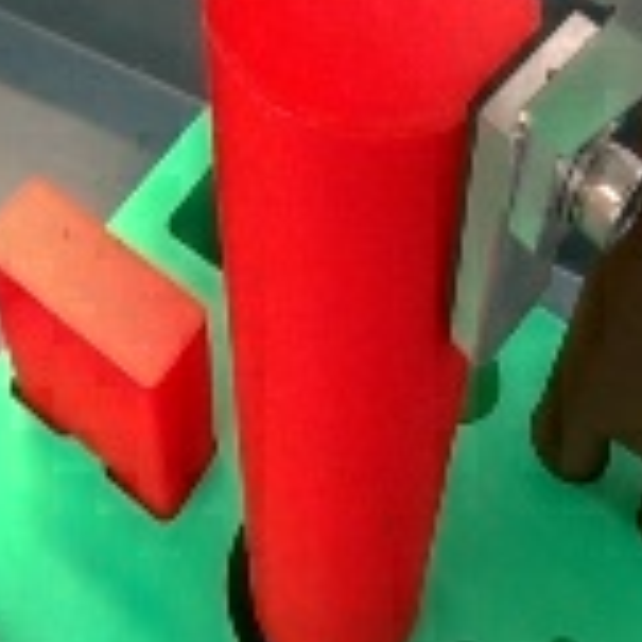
The extra depth of pixel x=480, y=485 over pixel x=628, y=55 is 155 mm.
By my estimate, pixel x=480, y=618 is 237 mm from the camera.
From where the picture was taken, pixel x=252, y=543 is about 206 mm away.
